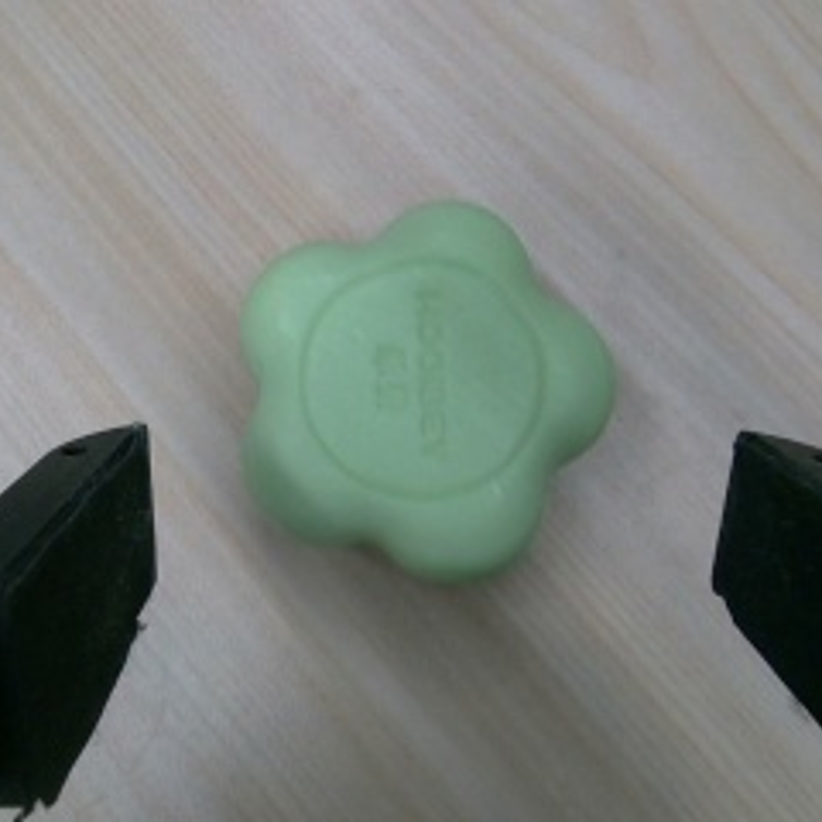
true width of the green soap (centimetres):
6
